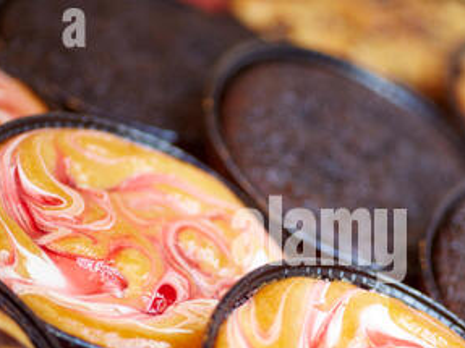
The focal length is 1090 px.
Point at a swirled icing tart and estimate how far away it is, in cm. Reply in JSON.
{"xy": [112, 238], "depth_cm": 26.6}
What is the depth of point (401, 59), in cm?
41.4
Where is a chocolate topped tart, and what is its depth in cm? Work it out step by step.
Location: (331, 136)
Endpoints: (214, 94), (457, 182)
Size in the image = √((457 - 214)² + (182 - 94)²) = 258 px
Real size ≈ 8.3 cm
Depth = focal length × real size / size in the image = 1090 × 8.3 / 258 = 35.1 cm
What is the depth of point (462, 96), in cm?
38.9
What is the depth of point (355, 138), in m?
0.355
